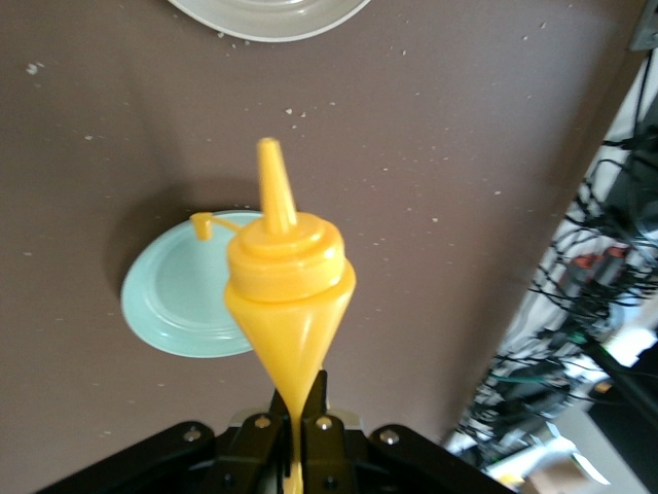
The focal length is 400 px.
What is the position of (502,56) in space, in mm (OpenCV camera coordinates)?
(158, -178, 364)

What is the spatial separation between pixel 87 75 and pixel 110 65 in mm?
16

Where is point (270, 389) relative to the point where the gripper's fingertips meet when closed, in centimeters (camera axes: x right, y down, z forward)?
(-8.0, 15.0, 42.7)

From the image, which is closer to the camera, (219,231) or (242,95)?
(242,95)

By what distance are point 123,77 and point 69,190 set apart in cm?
10.0

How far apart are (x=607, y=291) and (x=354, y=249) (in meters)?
0.569

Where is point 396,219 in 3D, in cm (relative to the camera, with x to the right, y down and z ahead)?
(7.3, -3.3, 45.3)

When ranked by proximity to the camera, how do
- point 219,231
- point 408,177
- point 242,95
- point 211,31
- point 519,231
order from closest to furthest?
point 211,31
point 242,95
point 219,231
point 408,177
point 519,231

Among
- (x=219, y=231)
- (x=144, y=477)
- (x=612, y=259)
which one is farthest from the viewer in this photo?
(x=612, y=259)

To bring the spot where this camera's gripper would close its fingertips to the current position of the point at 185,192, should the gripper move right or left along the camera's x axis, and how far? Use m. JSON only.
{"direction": "left", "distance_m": 0.113}

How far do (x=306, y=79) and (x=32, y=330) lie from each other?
0.341 metres

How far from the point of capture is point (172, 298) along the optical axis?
40.0cm

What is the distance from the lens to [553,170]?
49.9cm

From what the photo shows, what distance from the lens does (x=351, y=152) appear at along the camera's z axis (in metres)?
0.373

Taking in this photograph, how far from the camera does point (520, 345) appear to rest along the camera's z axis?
2.764 ft

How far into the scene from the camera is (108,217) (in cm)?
32.6

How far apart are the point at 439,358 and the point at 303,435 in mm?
672

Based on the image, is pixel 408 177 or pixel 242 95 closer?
pixel 242 95

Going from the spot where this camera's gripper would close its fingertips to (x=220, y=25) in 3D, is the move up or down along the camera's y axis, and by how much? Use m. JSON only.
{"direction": "up", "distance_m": 0.201}

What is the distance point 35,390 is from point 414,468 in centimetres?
47.8

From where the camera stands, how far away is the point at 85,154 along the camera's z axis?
0.950 feet

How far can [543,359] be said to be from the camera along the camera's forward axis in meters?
0.919

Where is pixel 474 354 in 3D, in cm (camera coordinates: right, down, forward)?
(28.1, 20.8, 78.0)

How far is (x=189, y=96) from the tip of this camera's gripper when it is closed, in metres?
0.232

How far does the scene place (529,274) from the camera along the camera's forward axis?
0.653 m

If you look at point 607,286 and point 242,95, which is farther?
point 607,286

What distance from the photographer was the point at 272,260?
11.5cm
